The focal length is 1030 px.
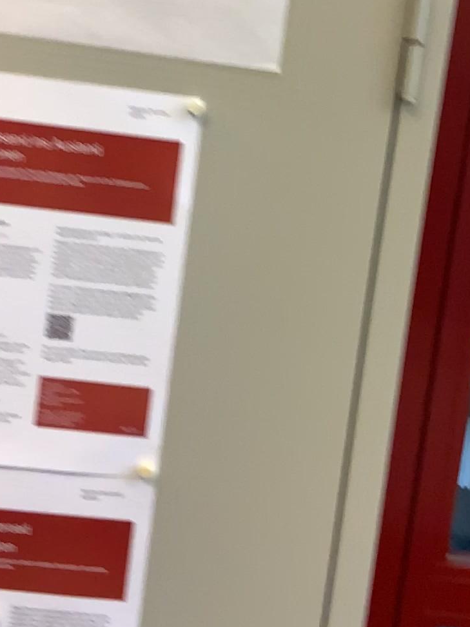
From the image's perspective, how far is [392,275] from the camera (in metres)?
0.80

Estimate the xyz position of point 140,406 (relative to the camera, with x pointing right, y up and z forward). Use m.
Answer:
(-0.07, -0.07, 0.81)

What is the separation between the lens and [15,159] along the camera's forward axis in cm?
75

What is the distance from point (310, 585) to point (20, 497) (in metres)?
0.24

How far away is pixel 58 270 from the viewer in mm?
779

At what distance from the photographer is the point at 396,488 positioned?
4.82 ft

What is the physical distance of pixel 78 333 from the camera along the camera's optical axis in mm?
791

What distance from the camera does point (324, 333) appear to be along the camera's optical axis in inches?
31.8

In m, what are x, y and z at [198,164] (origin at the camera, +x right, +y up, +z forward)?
(-0.03, 0.11, 0.77)

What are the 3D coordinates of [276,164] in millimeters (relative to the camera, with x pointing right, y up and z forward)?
(31, 113, 778)

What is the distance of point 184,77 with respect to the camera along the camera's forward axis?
0.76m

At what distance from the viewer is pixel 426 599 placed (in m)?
1.54

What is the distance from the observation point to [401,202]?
0.79 meters
